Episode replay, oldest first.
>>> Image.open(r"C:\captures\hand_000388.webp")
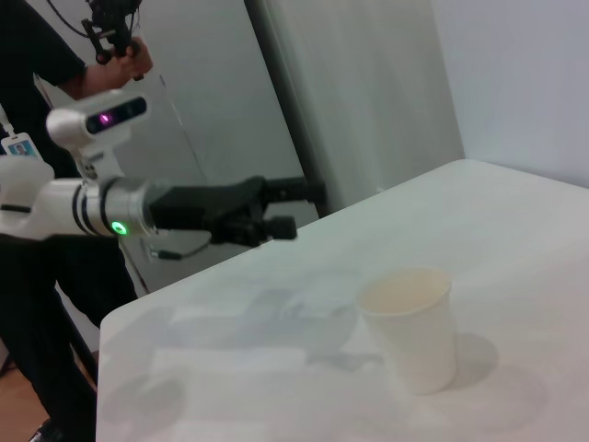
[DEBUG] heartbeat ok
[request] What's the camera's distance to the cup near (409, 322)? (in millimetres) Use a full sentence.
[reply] The distance between the lens and the cup near (409, 322) is 412 mm.
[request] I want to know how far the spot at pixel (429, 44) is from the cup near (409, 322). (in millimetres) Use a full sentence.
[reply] Taking depth into account, the spot at pixel (429, 44) and the cup near (409, 322) are 975 mm apart.
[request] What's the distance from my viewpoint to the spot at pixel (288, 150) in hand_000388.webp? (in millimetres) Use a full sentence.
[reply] The range from the camera to the spot at pixel (288, 150) in hand_000388.webp is 2433 mm.
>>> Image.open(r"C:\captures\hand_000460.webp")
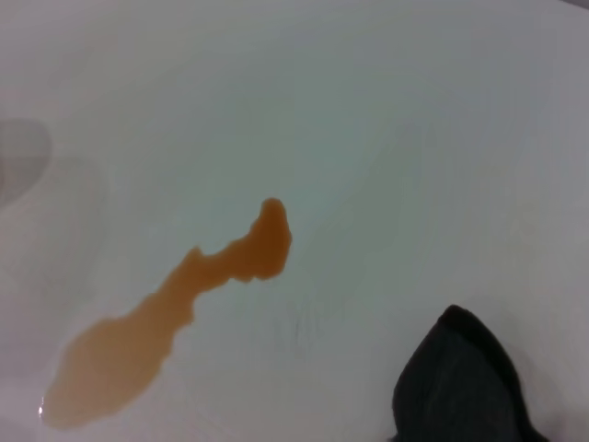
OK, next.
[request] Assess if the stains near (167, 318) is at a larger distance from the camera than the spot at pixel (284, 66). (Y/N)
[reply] N
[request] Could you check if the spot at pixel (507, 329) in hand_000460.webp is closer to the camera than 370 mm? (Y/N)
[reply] Y
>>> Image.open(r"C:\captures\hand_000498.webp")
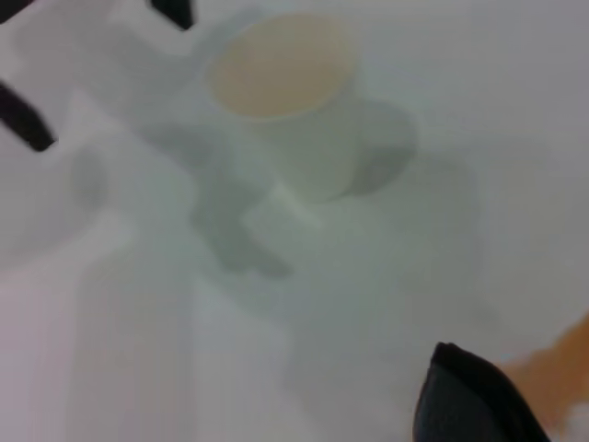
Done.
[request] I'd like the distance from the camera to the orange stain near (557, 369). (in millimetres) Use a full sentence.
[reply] By my estimate, the orange stain near (557, 369) is 249 mm from the camera.
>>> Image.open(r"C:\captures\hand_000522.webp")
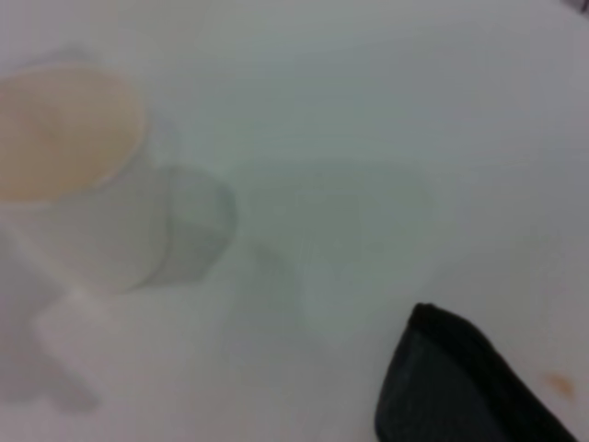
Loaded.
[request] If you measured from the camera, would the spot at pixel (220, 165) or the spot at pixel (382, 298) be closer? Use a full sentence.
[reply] The spot at pixel (220, 165) and the spot at pixel (382, 298) differ in depth, and the closer of them is the spot at pixel (382, 298).
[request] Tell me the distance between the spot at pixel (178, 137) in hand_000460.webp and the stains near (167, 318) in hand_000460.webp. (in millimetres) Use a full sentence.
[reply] distance from the spot at pixel (178, 137) in hand_000460.webp to the stains near (167, 318) in hand_000460.webp is roughly 123 mm
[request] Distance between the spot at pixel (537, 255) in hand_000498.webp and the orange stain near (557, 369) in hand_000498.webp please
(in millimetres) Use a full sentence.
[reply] The Euclidean distance from the spot at pixel (537, 255) in hand_000498.webp to the orange stain near (557, 369) in hand_000498.webp measures 59 mm.
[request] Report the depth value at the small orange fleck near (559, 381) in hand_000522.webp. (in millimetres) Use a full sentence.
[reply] The camera's distance to the small orange fleck near (559, 381) in hand_000522.webp comes out to 235 mm.
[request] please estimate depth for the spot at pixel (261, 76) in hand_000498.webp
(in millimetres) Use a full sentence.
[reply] The camera is separated from the spot at pixel (261, 76) in hand_000498.webp by 307 mm.
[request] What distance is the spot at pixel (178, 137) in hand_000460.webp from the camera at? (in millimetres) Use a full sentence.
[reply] The spot at pixel (178, 137) in hand_000460.webp lies at roughly 353 mm from the camera.
